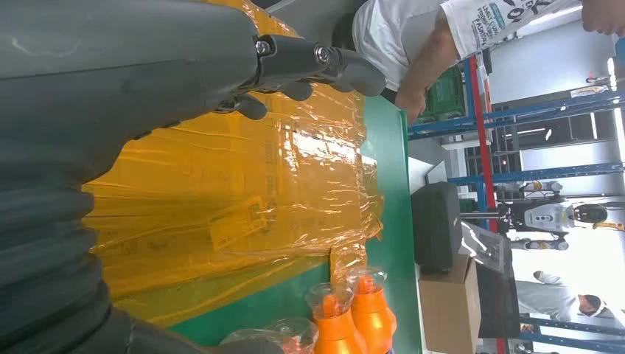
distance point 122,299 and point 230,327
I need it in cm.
around 11.8 cm
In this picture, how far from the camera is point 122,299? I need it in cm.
around 21.8 cm
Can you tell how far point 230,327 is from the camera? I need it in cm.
around 30.5 cm
